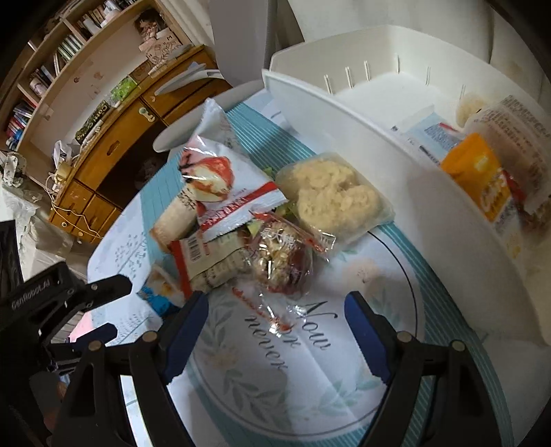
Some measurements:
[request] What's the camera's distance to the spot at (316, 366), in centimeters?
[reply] 13.2 cm
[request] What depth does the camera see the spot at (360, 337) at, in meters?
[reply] 0.089 m
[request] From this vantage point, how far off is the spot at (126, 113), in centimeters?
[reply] 59.6 cm
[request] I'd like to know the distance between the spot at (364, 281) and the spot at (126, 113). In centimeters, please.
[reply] 98.9 cm
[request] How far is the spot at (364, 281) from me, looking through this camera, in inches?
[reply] 5.6 in
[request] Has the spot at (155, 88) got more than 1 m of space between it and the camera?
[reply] No
